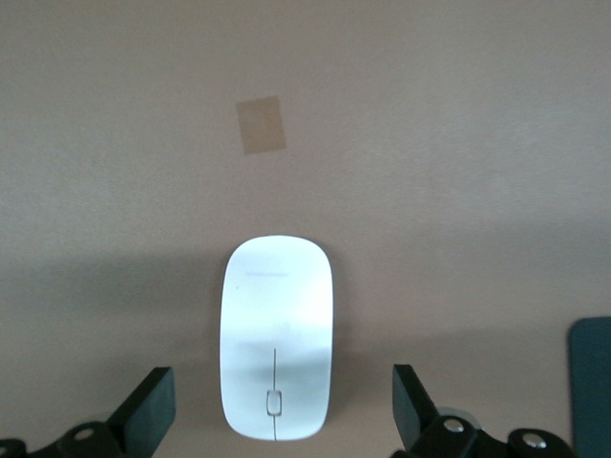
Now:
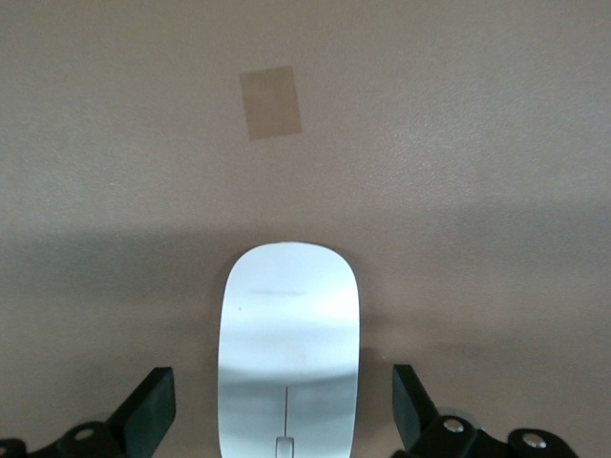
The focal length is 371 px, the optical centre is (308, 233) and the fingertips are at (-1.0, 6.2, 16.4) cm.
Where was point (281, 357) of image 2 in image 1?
[270, 325]
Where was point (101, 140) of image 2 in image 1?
[126, 157]
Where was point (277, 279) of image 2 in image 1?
[267, 264]
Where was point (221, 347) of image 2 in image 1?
[223, 319]
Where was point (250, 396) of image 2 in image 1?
[246, 358]
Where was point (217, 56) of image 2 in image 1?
[218, 89]
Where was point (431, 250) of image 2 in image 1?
[392, 242]
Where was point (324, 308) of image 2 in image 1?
[304, 287]
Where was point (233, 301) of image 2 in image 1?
[232, 283]
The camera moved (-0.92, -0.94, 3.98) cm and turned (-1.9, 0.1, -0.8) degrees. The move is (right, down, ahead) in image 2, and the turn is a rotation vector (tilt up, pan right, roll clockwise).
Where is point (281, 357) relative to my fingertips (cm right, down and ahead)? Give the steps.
In image 1: (270, 325)
Lens distortion: small
With the camera's turn undone = (270, 325) rotated by (1.9, -0.1, 0.8) degrees = (268, 312)
Parallax in y = 312 − 357 = -45 px
Pixels from centre = 312 − 233 = 79 px
Depth = (focal length × move down − pixels from centre × move ahead) / parallax = (371 × (-0.94) − 79 × 3.98) / (-45) = (-348.74 − 314.42) / (-45) = -663.16 / (-45) = 14.7 cm
Right of the camera = (x − centre x) × depth / focal length = (281 − 308) × 14.7 / 371 = -1.1 cm
Down from the camera = (y − centre y) × depth / focal length = (357 − 233) × 14.7 / 371 = 4.9 cm
From the fingertips = (right, down, depth) − fingertips = (-1.1, 4.9, 14.7) − (-1.0, 6.2, 16.4) = (-0.1, -1.3, -1.7) cm
Is that point where the fingertips would close? maybe
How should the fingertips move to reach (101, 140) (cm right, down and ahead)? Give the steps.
In image 1: (126, 157)
Lens distortion: small
With the camera's turn undone = (126, 157) rotated by (1.9, -0.1, 0.8) degrees = (125, 141)
Parallax in x = 125 − 101 = 24 px
Pixels from centre = 125 − 308 = -183 px
Depth = (focal length × move right − pixels from centre × move ahead) / parallax = (371 × (-0.92) − (-183) × 3.98) / 24 = (-341.32 − (-728.34)) / 24 = 387.02 / 24 = 16.1 cm
Right of the camera = (x − centre x) × depth / focal length = (101 − 308) × 16.1 / 371 = -9.0 cm
Down from the camera = (y − centre y) × depth / focal length = (140 − 233) × 16.1 / 371 = -4.0 cm
From the fingertips = (right, down, depth) − fingertips = (-9.0, -4.0, 16.1) − (-1.0, 6.2, 16.4) = (-8.0, -10.2, -0.3) cm
Is that point where the fingertips would close? no
